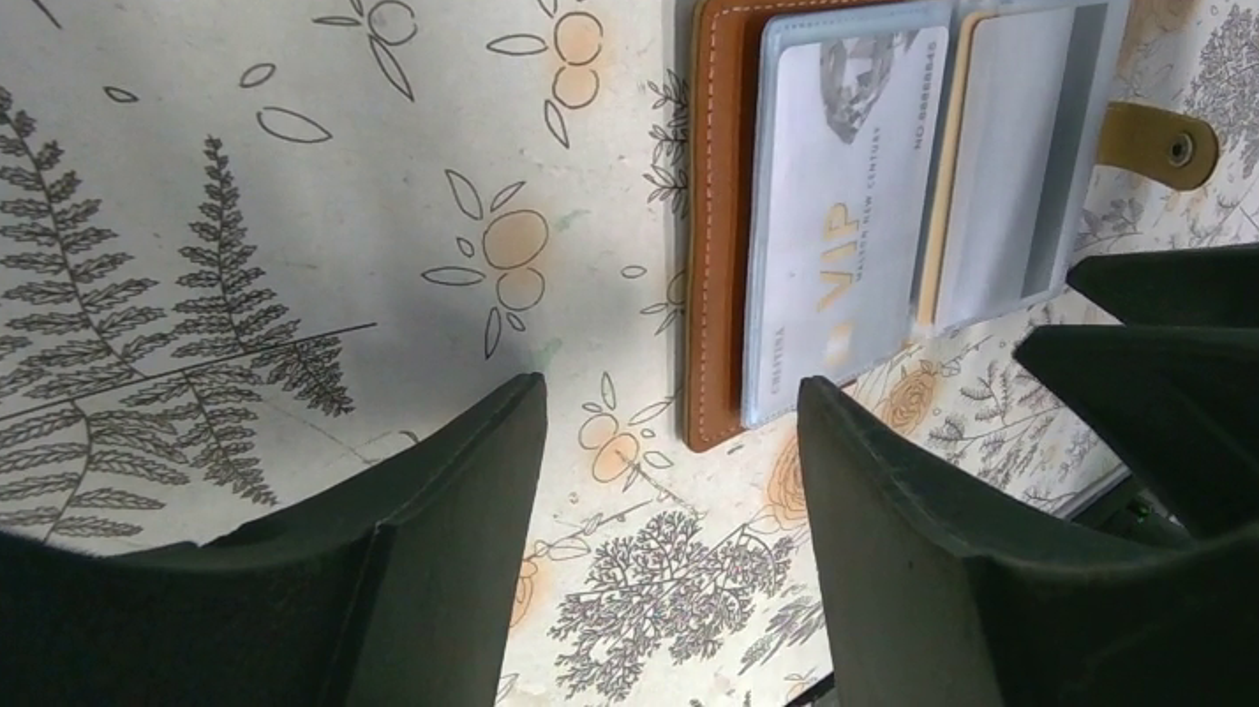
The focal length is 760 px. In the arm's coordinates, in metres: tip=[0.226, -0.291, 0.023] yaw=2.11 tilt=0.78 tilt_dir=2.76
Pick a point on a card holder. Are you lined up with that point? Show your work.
Card holder: at (1159, 143)
Where the gripper would land if it went straight down: (621, 352)
Offset right in the picture ≈ 0.172 m
Offset up in the picture ≈ 0.026 m
Picture right, in the arm's axes = (cos(yaw), sin(yaw)) = (cos(2.11), sin(2.11)) = (-0.513, 0.858)
Picture up, in the arm's axes = (-sin(yaw), cos(yaw)) = (-0.858, -0.513)
Move = offset right · picture right + offset up · picture up = 0.172 · (-0.513, 0.858) + 0.026 · (-0.858, -0.513) = (-0.111, 0.134) m
Goal = tip + move = (0.226, -0.291) + (-0.111, 0.134) = (0.115, -0.157) m
Distance to move = √((-0.111)² + 0.134²) = 0.174 m
Lined up (within 0.02 m)? 0.174 ≥ 0.02, so no
